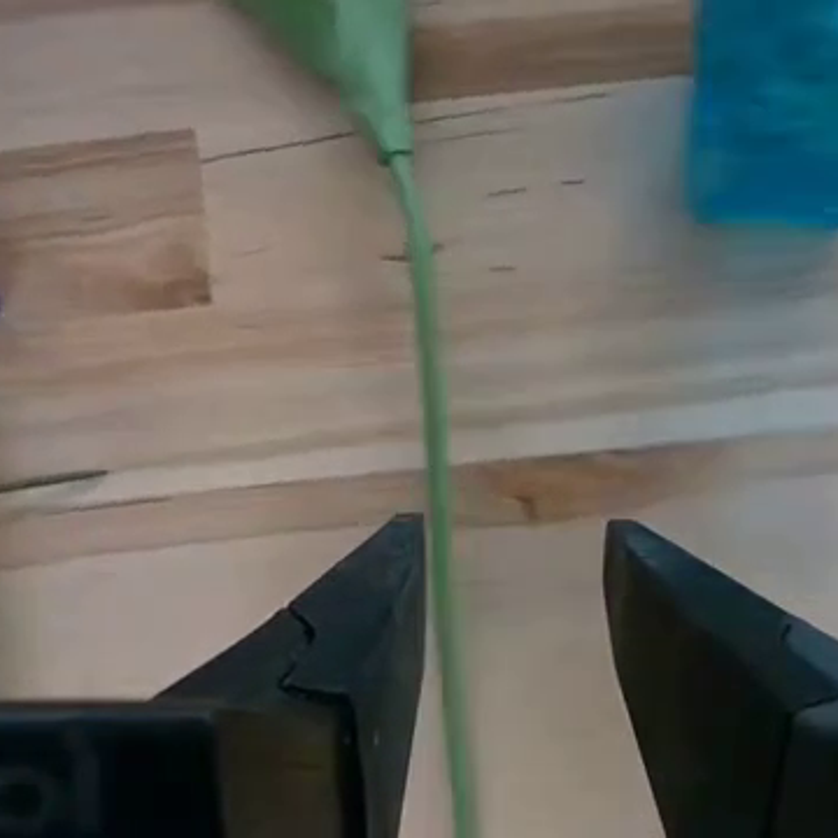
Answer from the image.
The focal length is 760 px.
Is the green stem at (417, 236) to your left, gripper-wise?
Yep

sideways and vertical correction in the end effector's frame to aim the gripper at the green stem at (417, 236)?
Left by 0.8 inches and up by 1.4 inches

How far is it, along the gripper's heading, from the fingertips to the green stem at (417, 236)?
3.4 inches

